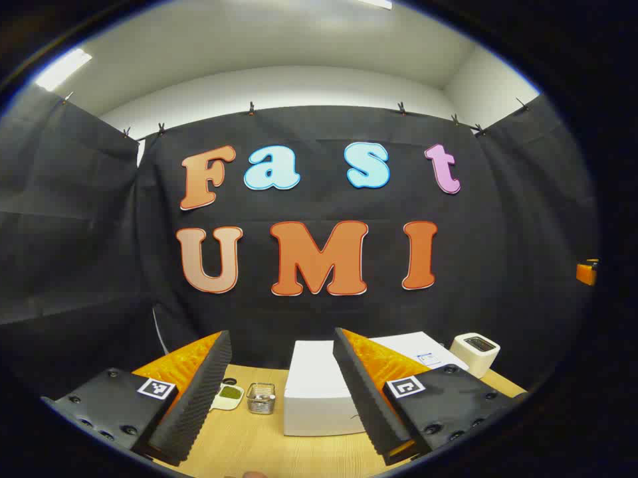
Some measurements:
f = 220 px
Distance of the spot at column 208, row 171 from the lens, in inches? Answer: 32.4 in
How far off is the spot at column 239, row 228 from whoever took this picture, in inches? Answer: 31.0 in
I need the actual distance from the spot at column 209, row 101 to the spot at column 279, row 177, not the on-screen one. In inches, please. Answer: 30.5 in
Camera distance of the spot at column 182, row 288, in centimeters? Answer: 80.7 cm
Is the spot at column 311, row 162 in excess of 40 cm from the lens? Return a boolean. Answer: true
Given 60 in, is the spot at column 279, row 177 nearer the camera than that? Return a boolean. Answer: true
